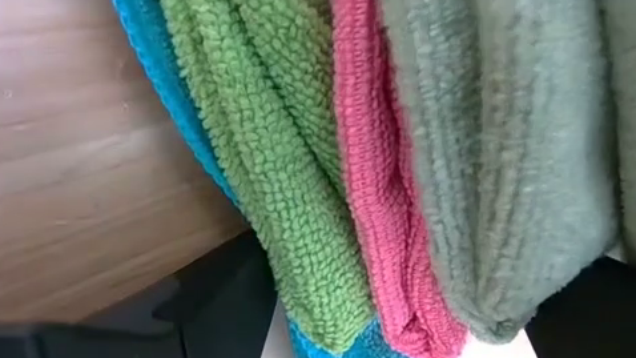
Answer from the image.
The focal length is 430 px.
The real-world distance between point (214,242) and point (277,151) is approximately 29 mm.
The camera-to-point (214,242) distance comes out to 95 mm.
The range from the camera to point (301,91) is 76 mm.
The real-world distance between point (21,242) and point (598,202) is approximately 95 mm.
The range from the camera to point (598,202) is 66 mm.
